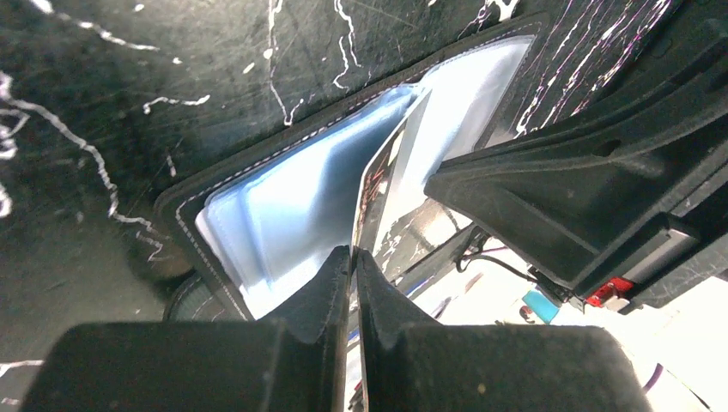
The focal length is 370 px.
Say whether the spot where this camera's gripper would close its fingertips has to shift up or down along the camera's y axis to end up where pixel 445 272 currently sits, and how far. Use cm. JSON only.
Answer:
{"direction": "down", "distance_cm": 6.7}

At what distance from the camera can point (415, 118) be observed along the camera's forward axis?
0.135m

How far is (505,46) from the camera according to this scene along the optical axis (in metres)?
0.149

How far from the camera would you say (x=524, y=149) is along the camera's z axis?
15.8 centimetres

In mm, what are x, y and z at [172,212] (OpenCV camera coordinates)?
(-46, 1, 92)

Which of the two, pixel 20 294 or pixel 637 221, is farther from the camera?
pixel 637 221

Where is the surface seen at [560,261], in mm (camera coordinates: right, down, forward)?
(88, 22, 160)

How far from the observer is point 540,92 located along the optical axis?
0.235 meters

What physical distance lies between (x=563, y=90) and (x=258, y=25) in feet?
0.870

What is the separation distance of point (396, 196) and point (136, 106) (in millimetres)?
119

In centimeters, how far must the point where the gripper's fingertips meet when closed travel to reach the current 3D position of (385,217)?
3.4

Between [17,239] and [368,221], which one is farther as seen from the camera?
[368,221]

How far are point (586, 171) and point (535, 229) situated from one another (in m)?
0.034

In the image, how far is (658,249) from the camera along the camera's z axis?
0.132 metres

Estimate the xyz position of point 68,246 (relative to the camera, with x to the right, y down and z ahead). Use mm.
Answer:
(-65, 8, 82)

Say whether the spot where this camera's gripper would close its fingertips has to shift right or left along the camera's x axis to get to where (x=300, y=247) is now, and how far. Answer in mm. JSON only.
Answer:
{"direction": "left", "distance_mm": 20}

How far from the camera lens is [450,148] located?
18.2 centimetres

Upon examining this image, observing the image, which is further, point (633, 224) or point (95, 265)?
point (633, 224)

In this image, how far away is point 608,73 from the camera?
333mm

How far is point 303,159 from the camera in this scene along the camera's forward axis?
110 millimetres

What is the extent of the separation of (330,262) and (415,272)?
0.870 feet

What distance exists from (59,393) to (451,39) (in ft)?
0.440

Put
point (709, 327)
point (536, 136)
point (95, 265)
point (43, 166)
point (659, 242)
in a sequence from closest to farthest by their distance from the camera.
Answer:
1. point (43, 166)
2. point (95, 265)
3. point (659, 242)
4. point (536, 136)
5. point (709, 327)

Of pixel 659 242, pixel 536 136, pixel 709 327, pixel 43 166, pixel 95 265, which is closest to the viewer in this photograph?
pixel 43 166

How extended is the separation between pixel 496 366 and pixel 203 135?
7.9 cm

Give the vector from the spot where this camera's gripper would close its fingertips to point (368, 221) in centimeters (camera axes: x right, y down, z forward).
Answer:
(0.7, -1.3, 0.6)

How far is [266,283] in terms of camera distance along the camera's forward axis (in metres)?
0.146
